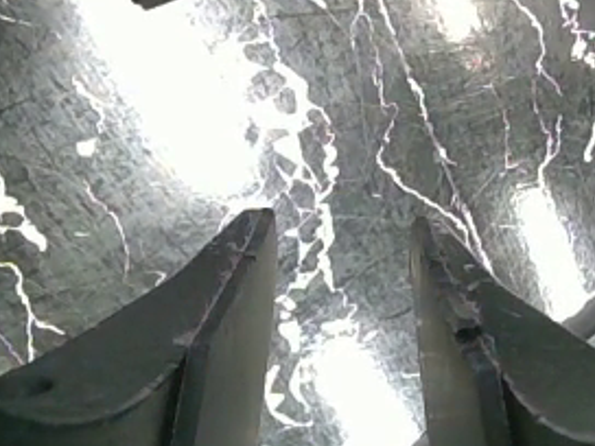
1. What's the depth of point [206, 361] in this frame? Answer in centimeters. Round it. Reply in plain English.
Point [206, 361] is at a depth of 9 centimeters.
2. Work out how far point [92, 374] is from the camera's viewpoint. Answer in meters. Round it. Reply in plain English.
Point [92, 374] has a depth from the camera of 0.08 meters.
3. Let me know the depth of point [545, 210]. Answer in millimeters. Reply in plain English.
Point [545, 210] sits 370 millimeters from the camera.
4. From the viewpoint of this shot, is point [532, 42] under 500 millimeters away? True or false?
true
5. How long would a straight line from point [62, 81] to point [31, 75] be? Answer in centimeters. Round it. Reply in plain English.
The distance from point [62, 81] to point [31, 75] is 1 centimeter.
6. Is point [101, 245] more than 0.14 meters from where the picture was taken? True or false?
true
